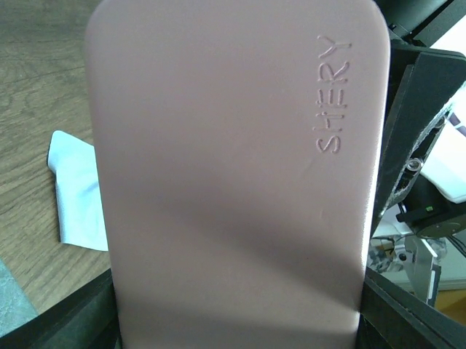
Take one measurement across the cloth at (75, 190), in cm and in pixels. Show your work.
Actual span ≈ 14.2 cm
Opposite edges: (68, 134), (83, 247)
Span in the image = √((83 - 68)² + (247 - 134)²) = 114 px
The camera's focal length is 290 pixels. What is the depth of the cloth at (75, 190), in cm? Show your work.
Depth = focal length · actual span / span in the image = 290 · 14.2 / 114 = 36.1 cm
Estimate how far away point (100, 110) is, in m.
0.07
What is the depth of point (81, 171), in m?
0.35
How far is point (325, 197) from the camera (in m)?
0.07
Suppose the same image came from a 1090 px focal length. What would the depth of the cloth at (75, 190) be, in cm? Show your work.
Depth = focal length · actual span / span in the image = 1090 · 14.2 / 114 = 135.8 cm
